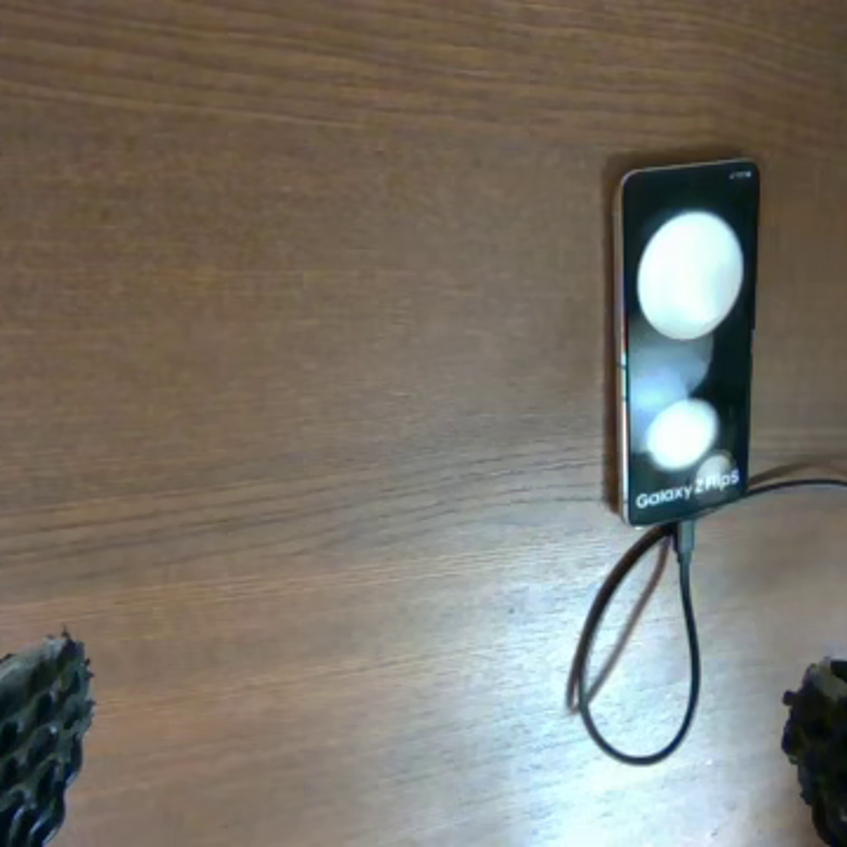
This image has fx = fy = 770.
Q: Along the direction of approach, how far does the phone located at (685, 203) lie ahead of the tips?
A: approx. 0.263 m
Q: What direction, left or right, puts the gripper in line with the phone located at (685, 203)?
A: right
